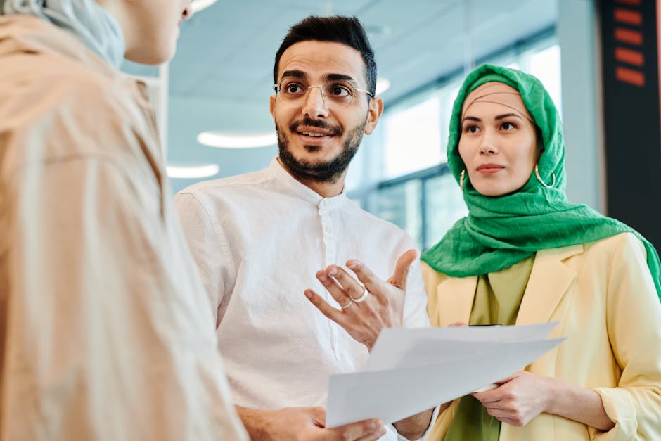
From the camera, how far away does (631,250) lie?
175cm

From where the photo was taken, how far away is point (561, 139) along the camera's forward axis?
6.48ft

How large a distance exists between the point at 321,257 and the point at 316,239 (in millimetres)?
46

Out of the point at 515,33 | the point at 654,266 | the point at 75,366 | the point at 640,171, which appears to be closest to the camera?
the point at 75,366

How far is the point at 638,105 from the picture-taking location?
436 centimetres

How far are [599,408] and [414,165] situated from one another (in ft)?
17.2

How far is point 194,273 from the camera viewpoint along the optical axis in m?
0.78

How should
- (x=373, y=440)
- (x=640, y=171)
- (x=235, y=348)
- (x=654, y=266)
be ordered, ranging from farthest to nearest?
(x=640, y=171), (x=654, y=266), (x=235, y=348), (x=373, y=440)

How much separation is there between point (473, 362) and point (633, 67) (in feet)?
12.8

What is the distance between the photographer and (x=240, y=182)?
66.3 inches

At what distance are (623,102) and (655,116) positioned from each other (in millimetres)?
282

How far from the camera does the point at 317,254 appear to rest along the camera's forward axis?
1.65m

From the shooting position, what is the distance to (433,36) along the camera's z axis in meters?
6.23

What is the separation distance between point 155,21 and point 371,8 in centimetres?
494

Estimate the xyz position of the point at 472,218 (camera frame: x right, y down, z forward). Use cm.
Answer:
(40, -1, 204)

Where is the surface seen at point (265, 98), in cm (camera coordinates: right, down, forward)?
(-46, -87, 514)

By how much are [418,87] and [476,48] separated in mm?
727

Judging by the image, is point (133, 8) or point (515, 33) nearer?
point (133, 8)

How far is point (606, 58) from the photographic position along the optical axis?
462 cm

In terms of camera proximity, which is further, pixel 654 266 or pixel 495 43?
pixel 495 43

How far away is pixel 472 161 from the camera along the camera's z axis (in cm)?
194

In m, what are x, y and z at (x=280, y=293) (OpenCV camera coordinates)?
(-0.11, 0.16, 1.55)

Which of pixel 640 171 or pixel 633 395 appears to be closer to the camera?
pixel 633 395
